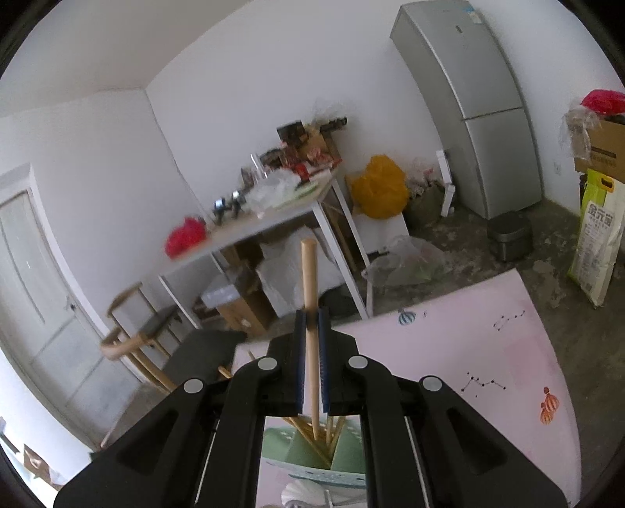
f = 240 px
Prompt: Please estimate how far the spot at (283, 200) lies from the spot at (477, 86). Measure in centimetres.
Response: About 141.7 cm, straight-line.

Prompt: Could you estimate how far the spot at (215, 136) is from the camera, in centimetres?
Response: 201.6 cm, roughly.

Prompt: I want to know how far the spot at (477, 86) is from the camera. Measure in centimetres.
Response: 91.8 cm or so.

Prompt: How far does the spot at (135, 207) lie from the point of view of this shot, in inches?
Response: Depth: 67.6 in.

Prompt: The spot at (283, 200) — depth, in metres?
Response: Approximately 0.973 m.

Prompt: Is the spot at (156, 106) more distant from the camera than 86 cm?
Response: Yes.

